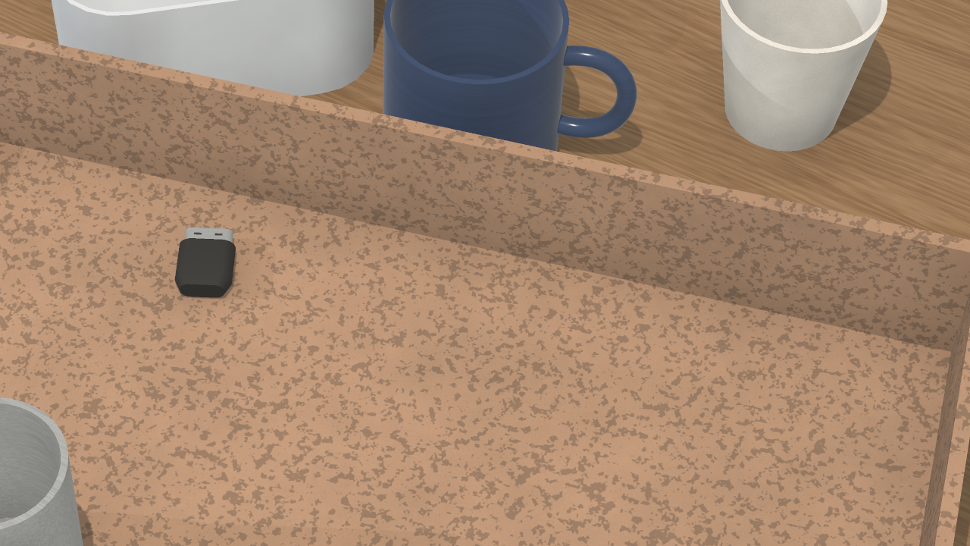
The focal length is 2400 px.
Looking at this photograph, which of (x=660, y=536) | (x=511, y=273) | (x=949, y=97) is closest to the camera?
(x=660, y=536)

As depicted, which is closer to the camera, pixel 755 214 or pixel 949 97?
pixel 755 214

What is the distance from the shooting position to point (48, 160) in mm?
1198

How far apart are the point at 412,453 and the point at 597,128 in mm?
204

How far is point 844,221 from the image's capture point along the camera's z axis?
109.7 cm

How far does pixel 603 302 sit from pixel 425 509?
0.15m

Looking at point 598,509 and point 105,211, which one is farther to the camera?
point 105,211

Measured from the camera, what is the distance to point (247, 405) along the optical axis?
1.11m

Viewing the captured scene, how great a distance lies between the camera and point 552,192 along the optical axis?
112.9 centimetres

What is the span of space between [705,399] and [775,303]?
0.211ft

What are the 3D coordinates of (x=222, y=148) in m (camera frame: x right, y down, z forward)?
(-0.127, -0.060, 1.165)

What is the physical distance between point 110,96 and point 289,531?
0.24m

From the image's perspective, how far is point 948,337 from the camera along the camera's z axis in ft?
3.73

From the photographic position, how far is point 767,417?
3.656 ft

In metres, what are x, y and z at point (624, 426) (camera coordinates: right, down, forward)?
(0.064, 0.071, 1.108)

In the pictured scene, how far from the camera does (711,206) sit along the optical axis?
110.9cm

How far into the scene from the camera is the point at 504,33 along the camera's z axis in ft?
4.00

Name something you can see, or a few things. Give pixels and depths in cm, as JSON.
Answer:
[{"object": "cup", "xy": [789, 79], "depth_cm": 117.3}, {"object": "plug", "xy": [205, 262], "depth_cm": 114.5}]
